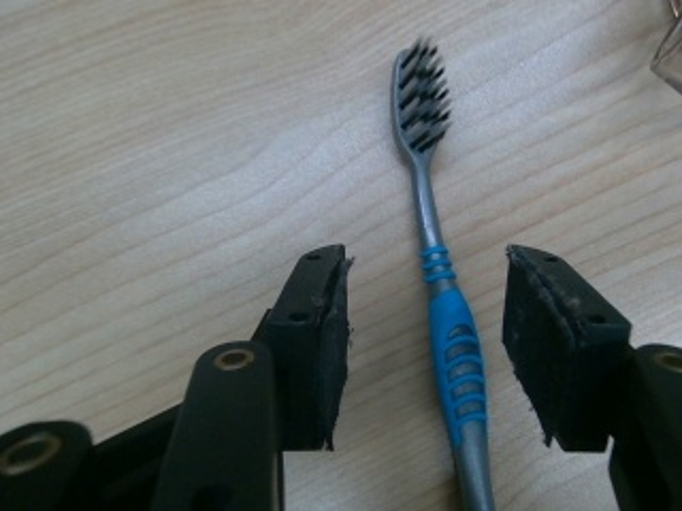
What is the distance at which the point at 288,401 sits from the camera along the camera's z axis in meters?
0.08

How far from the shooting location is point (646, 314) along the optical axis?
0.12m

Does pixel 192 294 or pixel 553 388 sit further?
pixel 192 294

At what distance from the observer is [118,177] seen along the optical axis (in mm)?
147

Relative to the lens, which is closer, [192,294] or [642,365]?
[642,365]

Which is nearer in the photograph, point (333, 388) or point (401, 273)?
point (333, 388)

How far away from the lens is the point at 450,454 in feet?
0.40

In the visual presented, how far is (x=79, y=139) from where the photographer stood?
0.492 ft

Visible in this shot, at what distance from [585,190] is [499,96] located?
3.7cm

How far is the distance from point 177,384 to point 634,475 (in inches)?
4.53

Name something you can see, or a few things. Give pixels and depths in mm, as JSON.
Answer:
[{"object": "toothbrush", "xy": [444, 320], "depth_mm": 115}]

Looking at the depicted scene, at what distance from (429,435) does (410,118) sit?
86 millimetres

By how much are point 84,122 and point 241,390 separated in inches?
4.87

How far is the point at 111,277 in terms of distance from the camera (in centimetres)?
14.3

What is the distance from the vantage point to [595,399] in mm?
70

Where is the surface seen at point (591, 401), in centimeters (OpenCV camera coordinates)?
(4.0, 2.4, 7.1)

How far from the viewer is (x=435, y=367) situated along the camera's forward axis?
0.381 feet

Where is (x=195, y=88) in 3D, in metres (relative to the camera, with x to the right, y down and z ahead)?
(-0.044, -0.051, 0.146)
